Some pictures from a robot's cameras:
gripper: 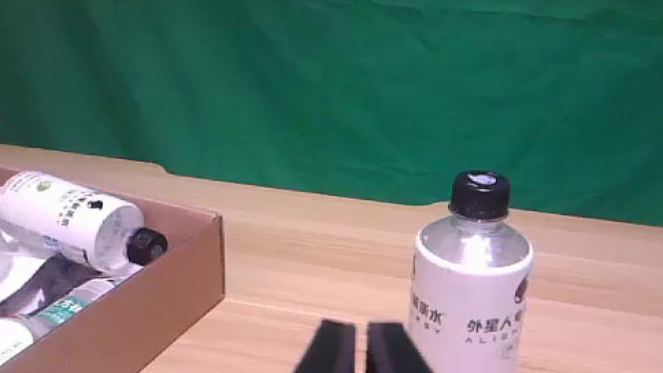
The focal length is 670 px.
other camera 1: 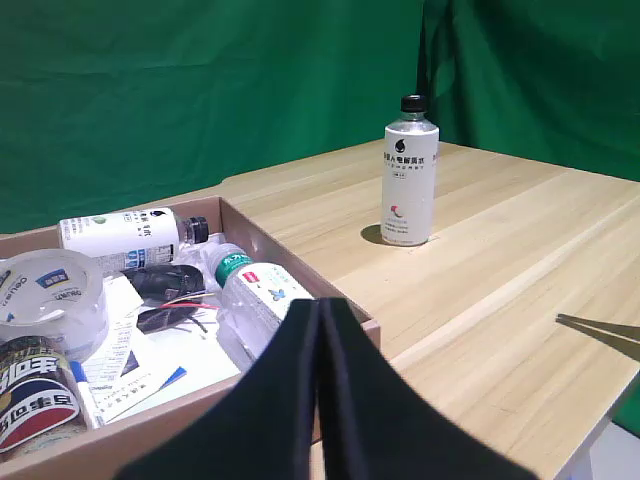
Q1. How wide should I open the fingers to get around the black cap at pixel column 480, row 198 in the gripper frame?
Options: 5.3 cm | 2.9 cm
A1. 2.9 cm

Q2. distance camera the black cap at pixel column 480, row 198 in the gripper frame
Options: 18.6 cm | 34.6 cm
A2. 34.6 cm

